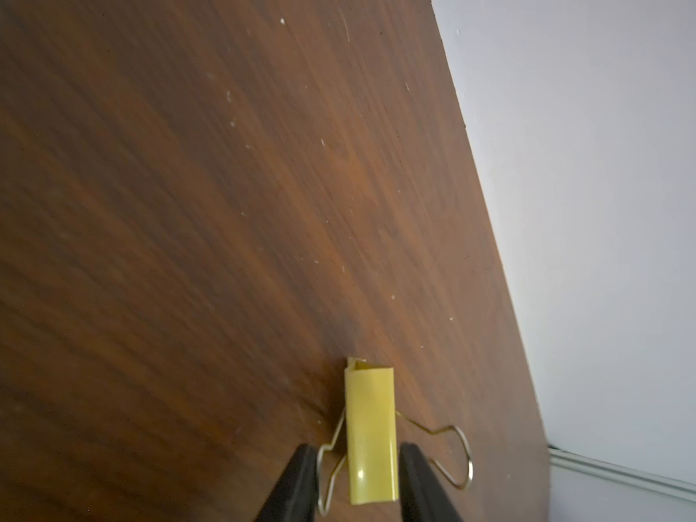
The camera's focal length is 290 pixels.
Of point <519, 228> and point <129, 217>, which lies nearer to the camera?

Point <129, 217>.

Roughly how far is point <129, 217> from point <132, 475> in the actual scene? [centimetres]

6.3 centimetres.

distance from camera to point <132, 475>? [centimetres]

7.4 centimetres.

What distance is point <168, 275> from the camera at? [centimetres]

8.6 centimetres.

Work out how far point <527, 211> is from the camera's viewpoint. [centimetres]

34.6 centimetres.

